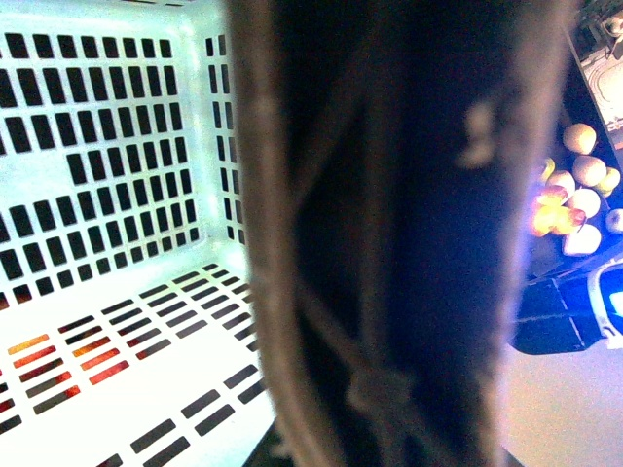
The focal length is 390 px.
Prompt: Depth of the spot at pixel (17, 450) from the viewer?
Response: 19.4 cm.

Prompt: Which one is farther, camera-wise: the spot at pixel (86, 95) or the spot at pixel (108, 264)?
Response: The spot at pixel (108, 264).

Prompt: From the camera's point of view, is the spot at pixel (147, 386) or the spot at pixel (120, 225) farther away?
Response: The spot at pixel (120, 225).

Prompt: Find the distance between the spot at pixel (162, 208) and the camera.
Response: 31.0 cm.

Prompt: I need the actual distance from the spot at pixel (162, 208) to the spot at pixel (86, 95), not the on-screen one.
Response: 9.6 cm.

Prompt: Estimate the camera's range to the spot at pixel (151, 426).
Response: 20.9 cm.

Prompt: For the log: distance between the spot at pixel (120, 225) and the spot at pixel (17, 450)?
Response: 15.2 cm.

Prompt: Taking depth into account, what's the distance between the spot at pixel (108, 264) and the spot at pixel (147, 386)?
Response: 10.8 cm.

